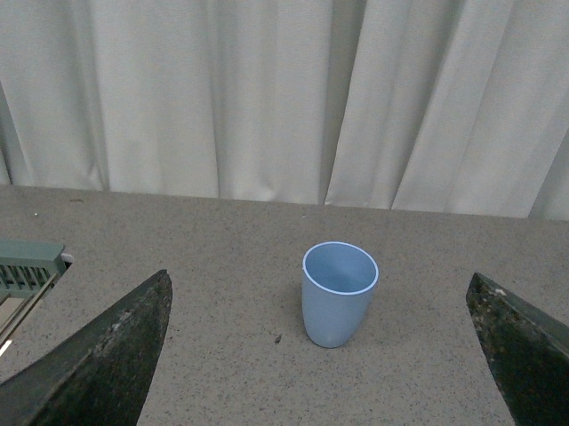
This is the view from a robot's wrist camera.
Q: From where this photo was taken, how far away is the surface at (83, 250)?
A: ~52.4 cm
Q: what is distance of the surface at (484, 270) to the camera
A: ~54.0 cm
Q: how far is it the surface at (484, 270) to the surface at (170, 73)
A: ~56.8 cm
